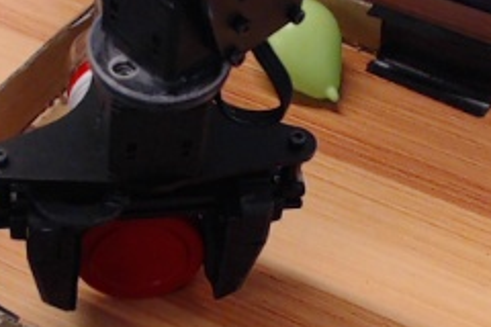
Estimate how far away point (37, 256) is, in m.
0.382
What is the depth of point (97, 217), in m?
0.388
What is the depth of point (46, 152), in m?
0.370
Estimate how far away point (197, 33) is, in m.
0.319
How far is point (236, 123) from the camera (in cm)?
38.7
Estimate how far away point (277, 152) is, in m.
0.382
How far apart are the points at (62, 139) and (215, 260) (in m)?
0.074
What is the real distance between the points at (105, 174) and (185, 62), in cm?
5.9
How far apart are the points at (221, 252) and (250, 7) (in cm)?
11.5
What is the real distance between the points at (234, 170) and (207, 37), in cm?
6.2
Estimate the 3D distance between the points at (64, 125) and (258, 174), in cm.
6.2
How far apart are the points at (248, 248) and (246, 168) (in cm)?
3.6
